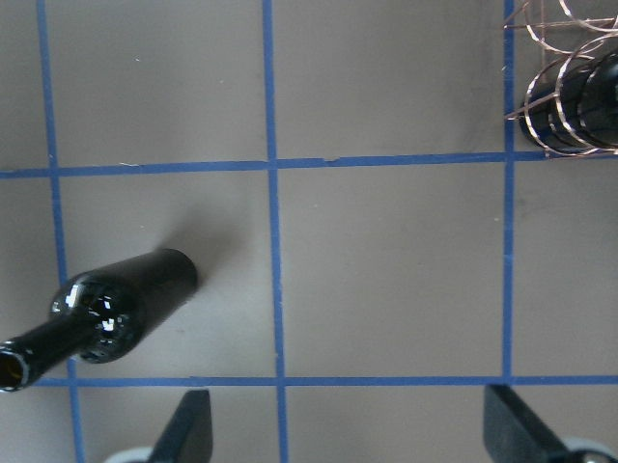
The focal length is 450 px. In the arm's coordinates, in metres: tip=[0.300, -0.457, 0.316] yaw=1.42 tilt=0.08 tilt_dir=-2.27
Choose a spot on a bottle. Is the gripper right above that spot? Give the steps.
Bottle: at (103, 311)
Where the gripper would land: (344, 271)
Gap right in the picture: about -0.173 m
Gap up in the picture: about -0.004 m
Picture right, in the arm's axes = (cos(yaw), sin(yaw)) = (cos(1.42), sin(1.42)) = (0.150, 0.989)
Picture up, in the arm's axes = (-sin(yaw), cos(yaw)) = (-0.989, 0.150)
Move = gap right * picture right + gap up * picture up = -0.173 * (0.150, 0.989) + (-0.004) * (-0.989, 0.150) = (-0.022, -0.172) m
New position = tip + move = (0.300, -0.457) + (-0.022, -0.172) = (0.278, -0.629) m
Distance to move = sqrt((-0.022)^2 + (-0.172)^2) = 0.173 m
Lined up (within 0.02 m)? 0.173 >= 0.02, so no
